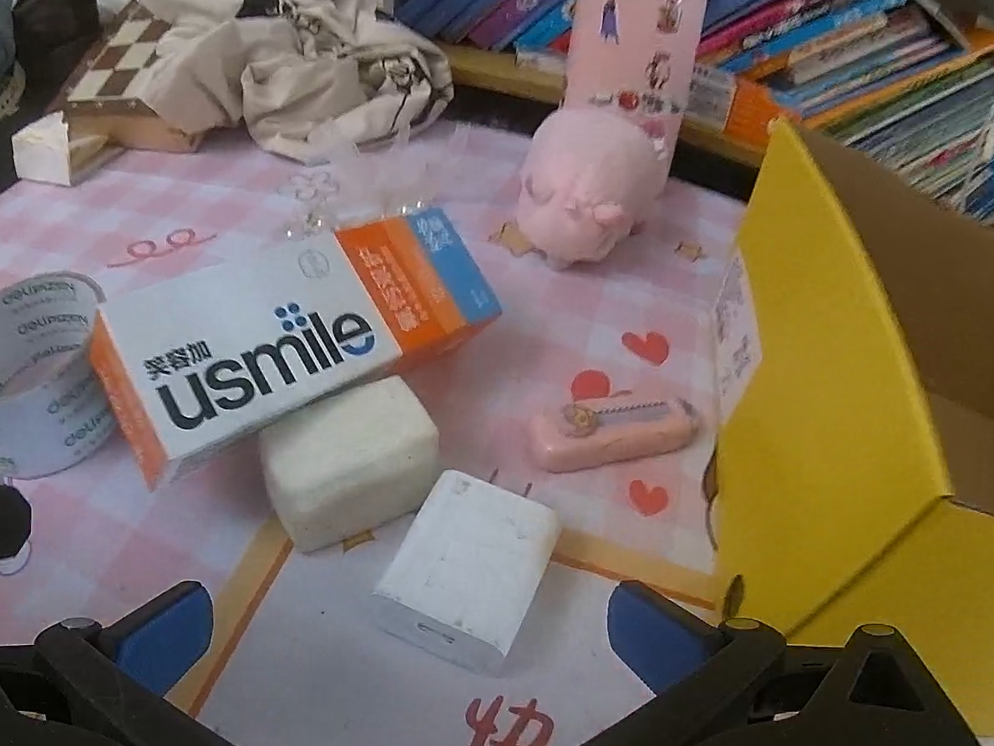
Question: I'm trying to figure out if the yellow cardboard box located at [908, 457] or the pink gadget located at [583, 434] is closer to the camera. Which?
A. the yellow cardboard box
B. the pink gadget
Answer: A. the yellow cardboard box

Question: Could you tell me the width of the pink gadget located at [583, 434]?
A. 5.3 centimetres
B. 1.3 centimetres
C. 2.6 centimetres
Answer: C. 2.6 centimetres

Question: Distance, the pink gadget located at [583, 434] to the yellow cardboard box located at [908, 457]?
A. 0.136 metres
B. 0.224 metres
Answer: A. 0.136 metres

